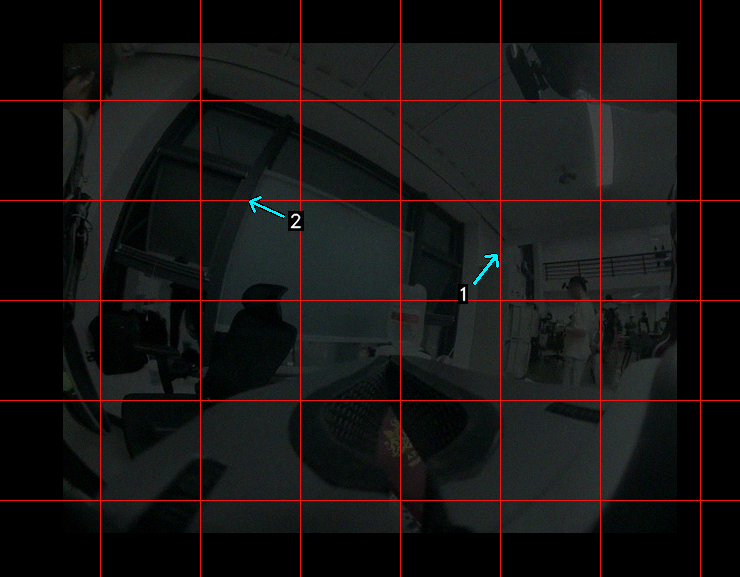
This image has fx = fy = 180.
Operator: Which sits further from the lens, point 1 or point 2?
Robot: Of point 2 and point 1, the more distant from the viewpoint is point 1.
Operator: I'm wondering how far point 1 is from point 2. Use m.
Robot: Taking depth into account, point 2 and point 1 are 3.24 meters apart.
